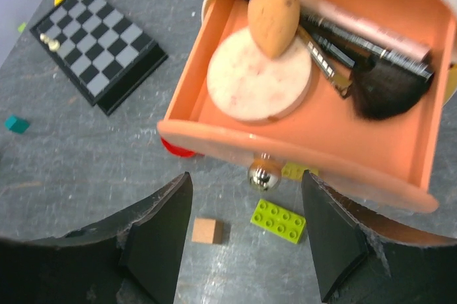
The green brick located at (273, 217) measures 1.3 inches across.
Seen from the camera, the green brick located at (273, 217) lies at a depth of 14.0 inches.
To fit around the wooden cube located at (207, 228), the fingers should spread 1.5 inches.
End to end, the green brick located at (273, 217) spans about 2.5 inches.
